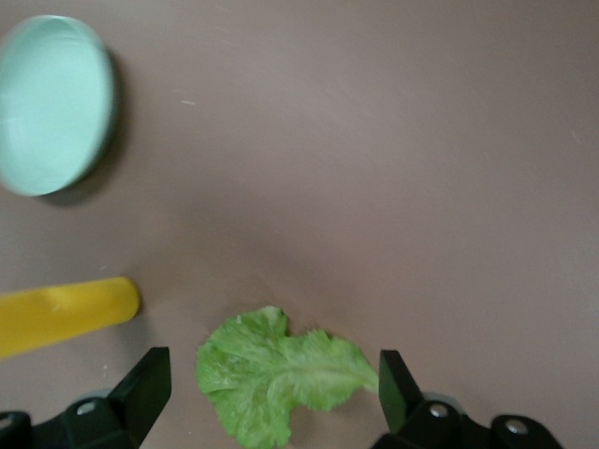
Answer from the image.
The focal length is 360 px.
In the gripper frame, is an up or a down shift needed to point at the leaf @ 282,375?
Go down.

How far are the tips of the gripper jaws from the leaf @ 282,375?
The gap is 15.4 centimeters.

